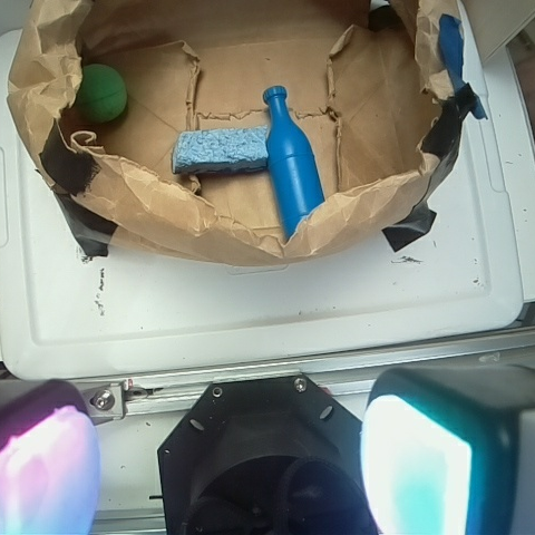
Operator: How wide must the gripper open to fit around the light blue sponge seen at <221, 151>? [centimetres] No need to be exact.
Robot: About 3 cm, judging by the image.
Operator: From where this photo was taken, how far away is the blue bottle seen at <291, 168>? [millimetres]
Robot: Roughly 255 mm from the viewpoint.
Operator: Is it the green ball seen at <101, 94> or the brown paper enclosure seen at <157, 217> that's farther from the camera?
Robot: It's the green ball.
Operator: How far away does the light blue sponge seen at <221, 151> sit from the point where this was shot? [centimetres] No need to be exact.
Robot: 25 cm from the camera.
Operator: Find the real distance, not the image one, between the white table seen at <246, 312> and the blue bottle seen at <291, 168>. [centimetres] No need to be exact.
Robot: approx 11 cm
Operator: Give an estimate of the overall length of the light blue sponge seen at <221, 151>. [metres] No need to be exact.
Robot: 0.07 m or so.
